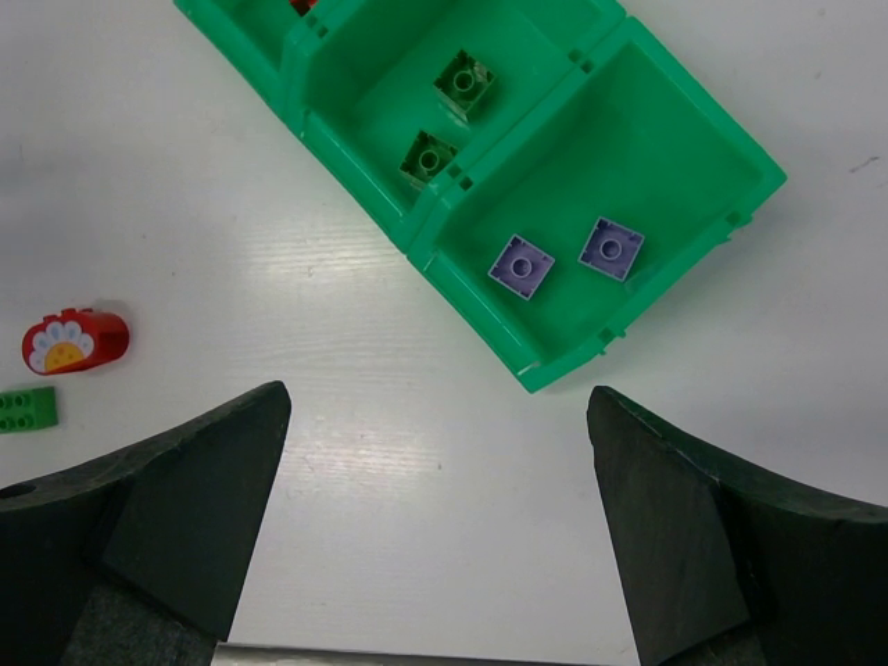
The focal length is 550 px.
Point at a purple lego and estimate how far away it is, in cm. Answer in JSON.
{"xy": [522, 267], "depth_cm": 35.4}
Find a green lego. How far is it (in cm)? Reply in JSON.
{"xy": [25, 410], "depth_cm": 40.8}
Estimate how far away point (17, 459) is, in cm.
43.1
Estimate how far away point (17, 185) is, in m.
0.422
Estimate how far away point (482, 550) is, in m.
0.383
